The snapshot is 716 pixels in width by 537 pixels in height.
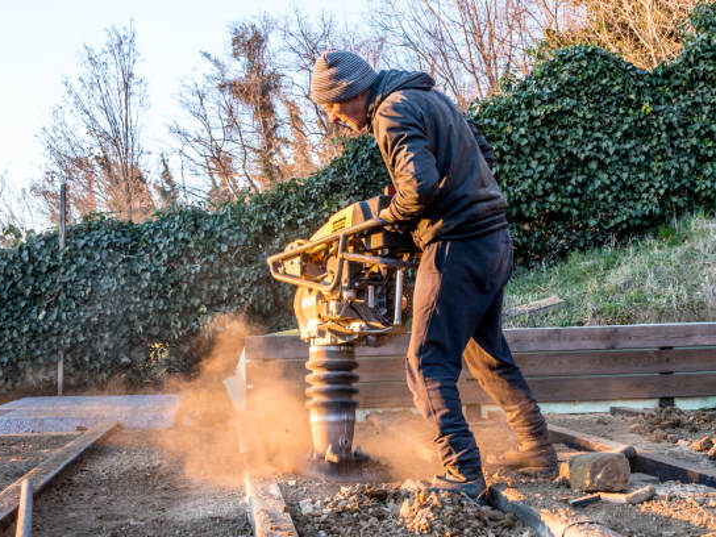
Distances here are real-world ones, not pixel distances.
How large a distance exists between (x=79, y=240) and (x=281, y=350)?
426 cm

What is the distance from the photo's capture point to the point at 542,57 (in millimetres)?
10441

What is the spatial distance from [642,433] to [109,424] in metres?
4.01

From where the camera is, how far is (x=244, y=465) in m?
3.89

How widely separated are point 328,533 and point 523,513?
69cm

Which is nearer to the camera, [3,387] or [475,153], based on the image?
[475,153]

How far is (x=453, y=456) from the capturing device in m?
2.59

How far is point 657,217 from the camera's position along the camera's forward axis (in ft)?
28.7

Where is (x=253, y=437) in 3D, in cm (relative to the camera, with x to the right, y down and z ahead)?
(-63, 102, 391)

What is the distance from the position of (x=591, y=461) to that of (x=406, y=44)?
14167 millimetres

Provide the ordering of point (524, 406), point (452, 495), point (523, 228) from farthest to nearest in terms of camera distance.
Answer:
point (523, 228) → point (524, 406) → point (452, 495)

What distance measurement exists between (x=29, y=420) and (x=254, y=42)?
13.2m

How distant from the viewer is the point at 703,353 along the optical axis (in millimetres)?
4822

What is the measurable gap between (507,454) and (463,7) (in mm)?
13062

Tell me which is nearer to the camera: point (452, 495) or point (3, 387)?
point (452, 495)

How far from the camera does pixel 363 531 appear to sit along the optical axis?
228 cm

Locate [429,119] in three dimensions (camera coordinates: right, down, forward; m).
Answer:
(0.29, -0.61, 2.68)

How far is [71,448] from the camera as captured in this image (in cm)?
413

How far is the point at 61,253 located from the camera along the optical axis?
24.4ft

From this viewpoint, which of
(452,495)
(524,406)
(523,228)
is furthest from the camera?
(523,228)

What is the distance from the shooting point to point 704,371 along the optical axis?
4.83 meters

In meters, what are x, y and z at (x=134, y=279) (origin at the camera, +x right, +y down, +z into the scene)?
(-2.58, 0.13, 7.45)

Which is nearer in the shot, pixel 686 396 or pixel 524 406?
pixel 524 406
